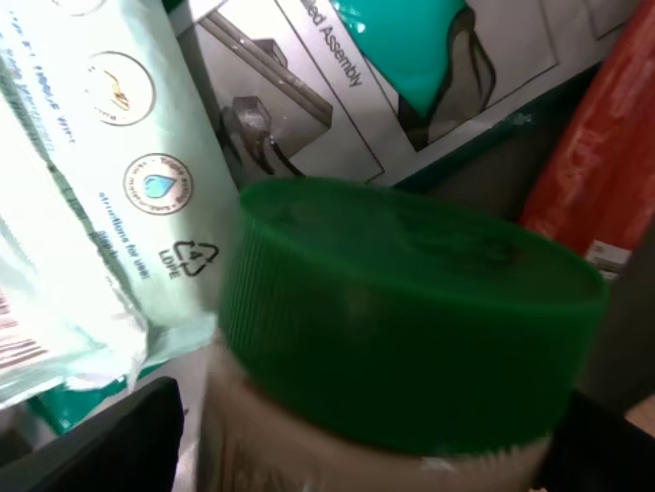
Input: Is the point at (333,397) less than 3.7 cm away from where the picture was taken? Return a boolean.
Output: False
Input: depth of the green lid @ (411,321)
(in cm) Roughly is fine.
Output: 6 cm
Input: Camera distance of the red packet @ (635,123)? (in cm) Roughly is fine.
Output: 9 cm
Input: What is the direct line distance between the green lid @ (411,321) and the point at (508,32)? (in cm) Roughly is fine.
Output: 7 cm
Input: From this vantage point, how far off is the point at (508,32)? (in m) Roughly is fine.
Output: 0.09 m
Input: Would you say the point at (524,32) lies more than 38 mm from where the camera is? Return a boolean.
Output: True
